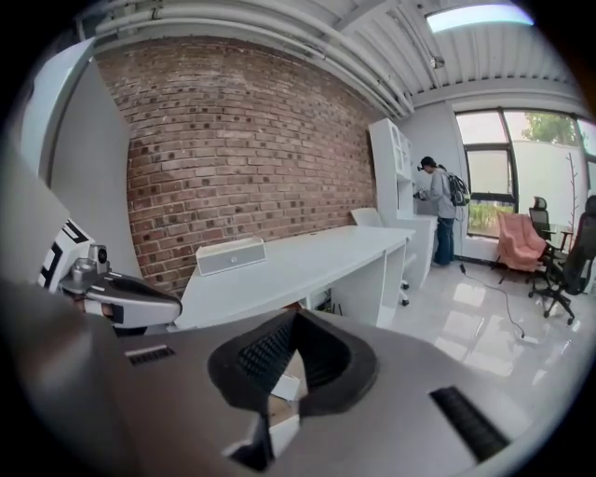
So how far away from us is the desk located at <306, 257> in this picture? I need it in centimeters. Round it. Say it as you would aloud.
Fifty-four centimetres.

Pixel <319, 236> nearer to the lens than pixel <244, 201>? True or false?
False.

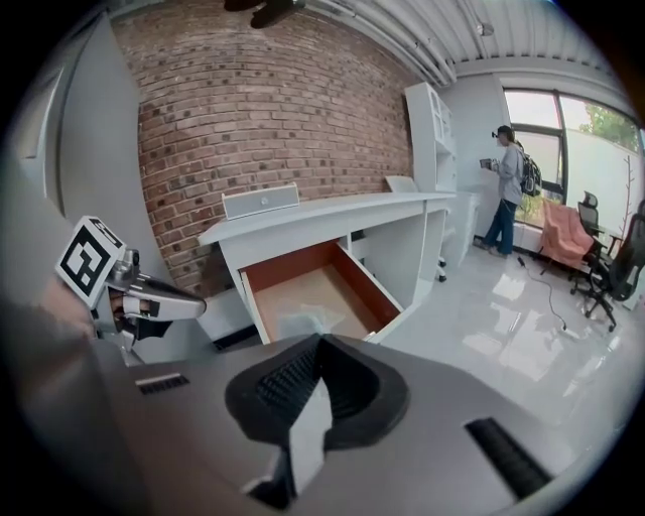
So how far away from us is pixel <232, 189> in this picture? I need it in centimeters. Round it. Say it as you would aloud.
Sixty-five centimetres.

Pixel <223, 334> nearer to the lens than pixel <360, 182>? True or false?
True.

